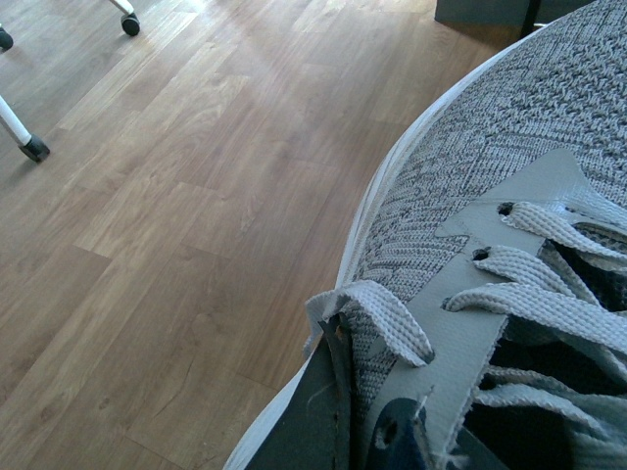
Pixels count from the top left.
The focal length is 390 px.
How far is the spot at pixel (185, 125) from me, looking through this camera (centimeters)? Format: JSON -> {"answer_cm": 92.9}
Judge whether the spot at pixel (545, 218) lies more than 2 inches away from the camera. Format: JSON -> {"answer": true}
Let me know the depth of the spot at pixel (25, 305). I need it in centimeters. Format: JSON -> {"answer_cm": 71.5}
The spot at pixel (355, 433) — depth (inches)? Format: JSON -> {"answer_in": 2.8}
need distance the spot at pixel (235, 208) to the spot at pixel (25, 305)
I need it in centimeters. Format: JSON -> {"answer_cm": 42.5}
